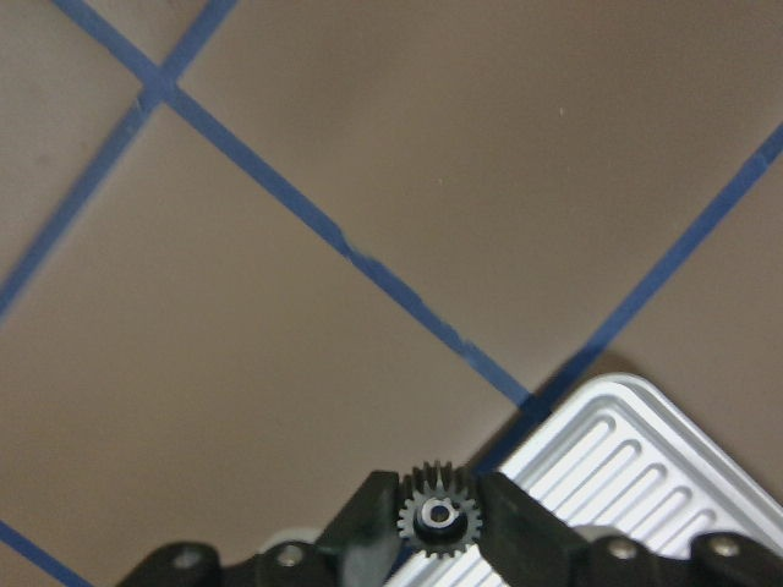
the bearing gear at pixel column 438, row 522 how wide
0.018 meters
